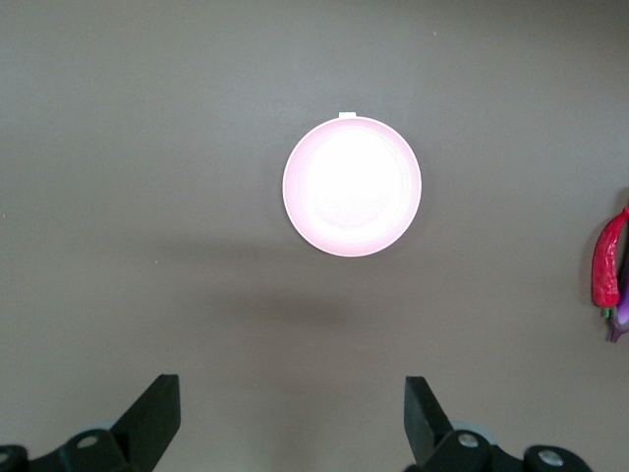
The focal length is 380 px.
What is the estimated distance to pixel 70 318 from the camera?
58.0cm

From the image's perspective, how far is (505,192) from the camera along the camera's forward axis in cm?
57.6

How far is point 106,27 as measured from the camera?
1.672ft

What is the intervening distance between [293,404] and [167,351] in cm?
22.0

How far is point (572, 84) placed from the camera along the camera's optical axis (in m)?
0.551

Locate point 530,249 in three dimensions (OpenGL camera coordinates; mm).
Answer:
(334, -14, -594)

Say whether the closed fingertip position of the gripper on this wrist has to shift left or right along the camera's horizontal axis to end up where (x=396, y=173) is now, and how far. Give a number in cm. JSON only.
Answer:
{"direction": "right", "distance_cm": 12.6}

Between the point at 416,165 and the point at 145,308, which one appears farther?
the point at 145,308

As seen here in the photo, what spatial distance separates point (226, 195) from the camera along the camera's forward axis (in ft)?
1.829

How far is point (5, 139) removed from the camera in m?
0.529

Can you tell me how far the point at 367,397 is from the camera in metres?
0.627

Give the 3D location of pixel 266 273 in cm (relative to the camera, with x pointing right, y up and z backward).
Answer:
(-7.7, -5.1, -58.1)

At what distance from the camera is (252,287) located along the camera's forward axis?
584mm

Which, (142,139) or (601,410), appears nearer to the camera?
(142,139)

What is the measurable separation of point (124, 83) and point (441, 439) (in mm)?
582

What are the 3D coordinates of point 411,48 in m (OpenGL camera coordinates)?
(0.132, 0.270, -0.533)

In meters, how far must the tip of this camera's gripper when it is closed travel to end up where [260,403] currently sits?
0.507

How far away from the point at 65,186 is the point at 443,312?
0.600 meters

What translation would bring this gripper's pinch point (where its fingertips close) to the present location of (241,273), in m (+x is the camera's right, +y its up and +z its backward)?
(-0.106, 0.011, -0.415)

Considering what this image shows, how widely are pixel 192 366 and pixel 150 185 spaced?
288 mm

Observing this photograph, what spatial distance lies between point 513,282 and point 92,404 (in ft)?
2.301

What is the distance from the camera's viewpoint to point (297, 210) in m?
0.550

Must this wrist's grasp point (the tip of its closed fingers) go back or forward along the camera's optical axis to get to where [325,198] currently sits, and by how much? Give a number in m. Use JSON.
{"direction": "forward", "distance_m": 0.393}

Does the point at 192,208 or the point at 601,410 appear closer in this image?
the point at 192,208

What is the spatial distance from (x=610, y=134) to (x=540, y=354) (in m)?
0.361
